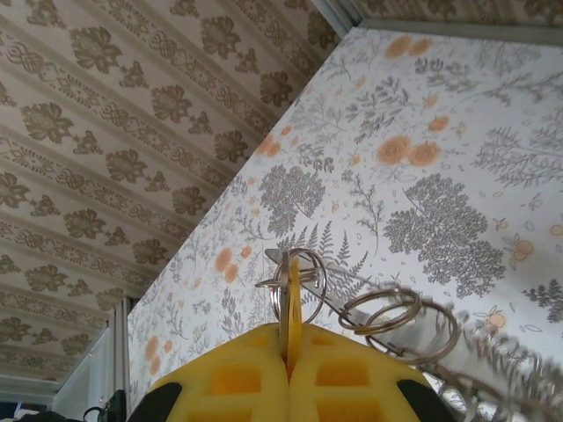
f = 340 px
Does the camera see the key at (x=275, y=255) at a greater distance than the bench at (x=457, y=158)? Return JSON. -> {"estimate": true}
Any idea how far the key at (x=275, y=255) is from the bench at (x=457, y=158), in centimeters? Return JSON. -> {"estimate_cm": 24.2}
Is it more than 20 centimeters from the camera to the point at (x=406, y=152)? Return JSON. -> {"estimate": true}
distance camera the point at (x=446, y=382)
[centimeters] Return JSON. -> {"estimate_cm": 25.7}
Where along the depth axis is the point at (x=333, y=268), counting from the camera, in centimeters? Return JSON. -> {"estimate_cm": 38.2}
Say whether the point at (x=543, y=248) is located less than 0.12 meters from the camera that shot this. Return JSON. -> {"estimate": false}
